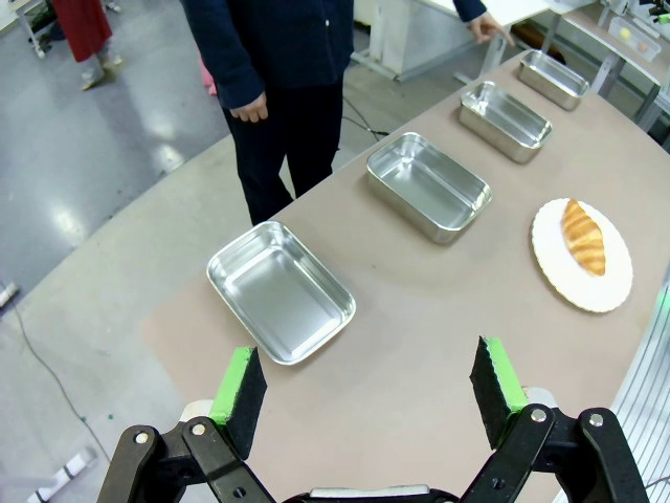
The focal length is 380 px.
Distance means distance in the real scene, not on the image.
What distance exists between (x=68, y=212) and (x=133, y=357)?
908 millimetres

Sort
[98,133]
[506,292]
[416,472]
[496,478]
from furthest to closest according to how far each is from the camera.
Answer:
[98,133] > [506,292] > [416,472] > [496,478]

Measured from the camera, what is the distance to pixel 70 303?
1415 mm

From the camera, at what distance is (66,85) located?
2156 millimetres

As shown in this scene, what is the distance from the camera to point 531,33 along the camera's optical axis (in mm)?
2277

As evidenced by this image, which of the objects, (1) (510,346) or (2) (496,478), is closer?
(2) (496,478)

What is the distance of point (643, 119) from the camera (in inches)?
58.26

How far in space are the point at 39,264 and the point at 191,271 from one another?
2.804ft

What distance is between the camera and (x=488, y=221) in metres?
0.611

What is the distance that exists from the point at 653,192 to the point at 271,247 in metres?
0.893

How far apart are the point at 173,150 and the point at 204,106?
0.385 meters

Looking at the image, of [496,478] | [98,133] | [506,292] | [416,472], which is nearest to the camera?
[496,478]

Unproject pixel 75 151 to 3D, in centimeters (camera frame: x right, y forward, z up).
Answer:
(-158.3, 177.6, 71.0)

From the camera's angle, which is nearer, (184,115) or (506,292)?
(506,292)

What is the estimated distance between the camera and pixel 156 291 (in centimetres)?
146.6

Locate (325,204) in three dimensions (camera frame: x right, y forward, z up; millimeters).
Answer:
(-29, 610, 108)

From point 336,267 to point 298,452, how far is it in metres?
0.266

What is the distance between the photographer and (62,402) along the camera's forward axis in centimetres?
121.2

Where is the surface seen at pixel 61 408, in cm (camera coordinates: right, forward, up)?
(-118.0, 120.2, -57.5)

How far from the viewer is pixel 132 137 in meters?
1.834

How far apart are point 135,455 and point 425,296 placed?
494 mm

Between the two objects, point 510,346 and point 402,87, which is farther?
point 402,87

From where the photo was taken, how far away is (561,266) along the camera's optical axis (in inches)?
22.32
